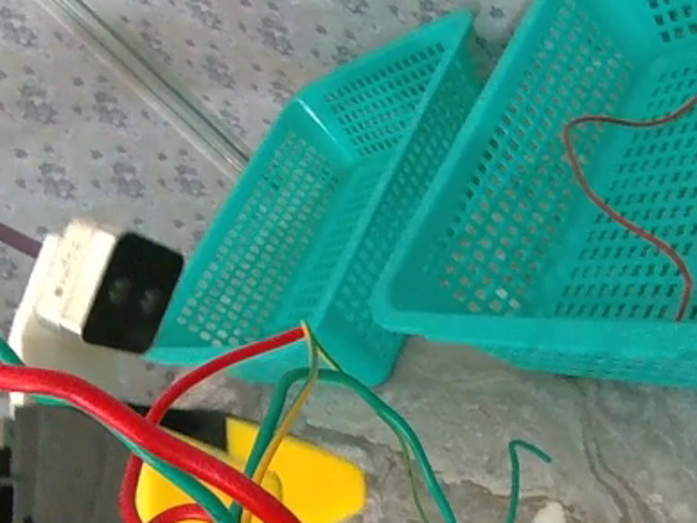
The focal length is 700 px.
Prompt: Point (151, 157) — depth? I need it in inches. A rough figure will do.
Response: 35 in

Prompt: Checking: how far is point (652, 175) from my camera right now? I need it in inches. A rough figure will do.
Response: 19 in

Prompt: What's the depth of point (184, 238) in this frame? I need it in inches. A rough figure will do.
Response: 36 in

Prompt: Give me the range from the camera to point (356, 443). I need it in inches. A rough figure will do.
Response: 20 in

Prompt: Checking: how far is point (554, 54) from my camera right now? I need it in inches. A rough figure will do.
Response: 21 in

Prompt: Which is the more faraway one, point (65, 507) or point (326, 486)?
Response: point (326, 486)

